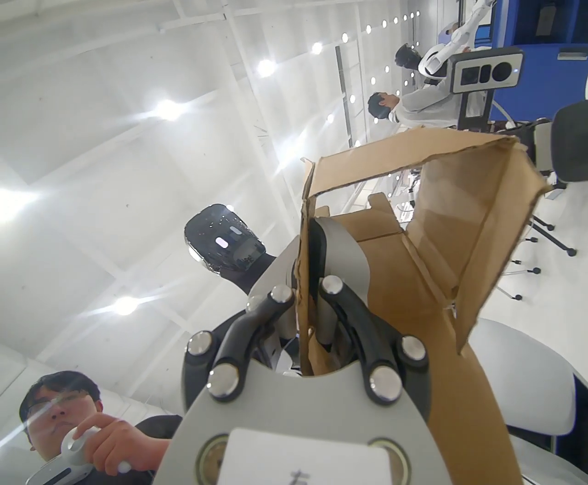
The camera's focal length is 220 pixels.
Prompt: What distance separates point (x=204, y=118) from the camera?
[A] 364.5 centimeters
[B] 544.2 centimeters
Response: A

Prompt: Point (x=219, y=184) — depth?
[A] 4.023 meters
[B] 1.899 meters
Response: A

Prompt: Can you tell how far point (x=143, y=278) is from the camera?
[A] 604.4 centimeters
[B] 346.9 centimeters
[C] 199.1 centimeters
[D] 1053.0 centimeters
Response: B

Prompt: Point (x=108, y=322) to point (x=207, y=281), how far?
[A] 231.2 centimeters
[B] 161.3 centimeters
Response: B

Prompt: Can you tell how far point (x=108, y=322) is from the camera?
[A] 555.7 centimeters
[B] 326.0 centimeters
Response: B

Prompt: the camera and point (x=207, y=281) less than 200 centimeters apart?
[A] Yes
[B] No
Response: B

